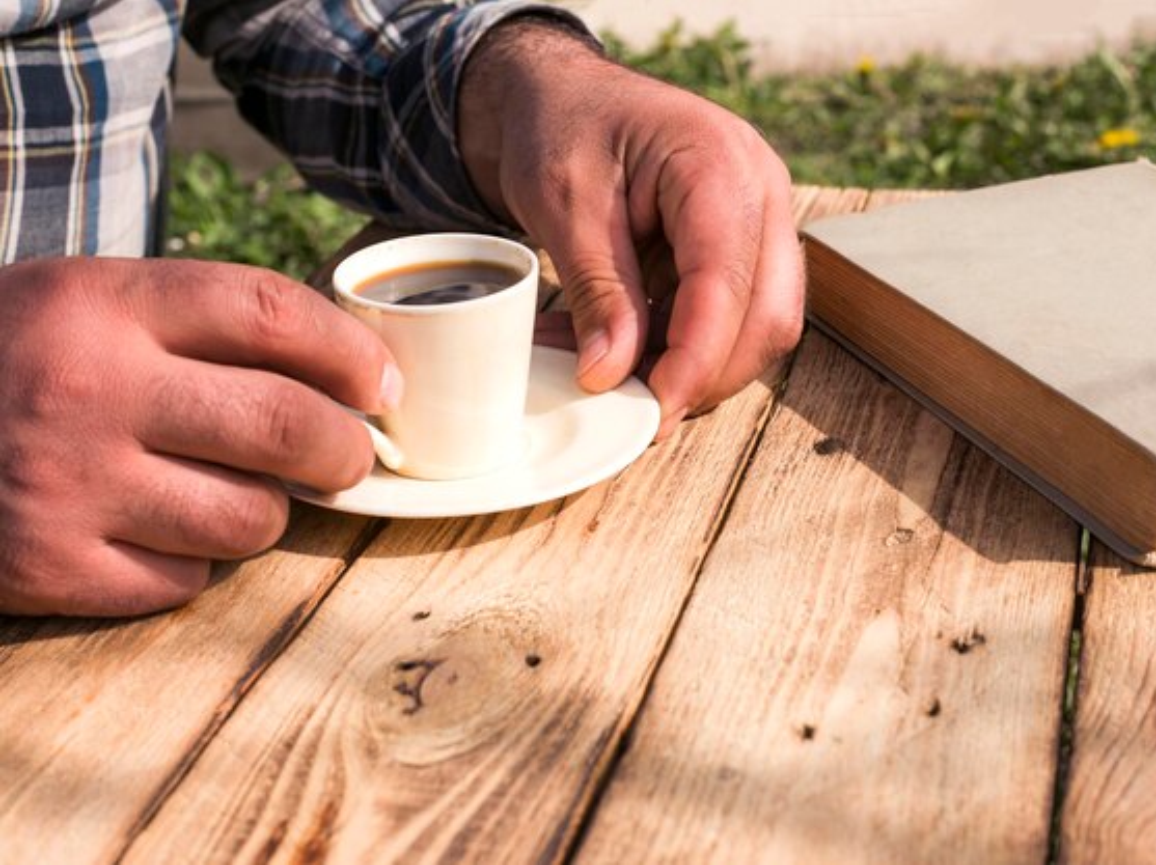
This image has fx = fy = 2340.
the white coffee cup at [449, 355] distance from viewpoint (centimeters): 65
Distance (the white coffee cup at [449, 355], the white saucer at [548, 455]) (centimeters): 5
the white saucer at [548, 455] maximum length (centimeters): 11
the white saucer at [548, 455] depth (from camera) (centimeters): 68
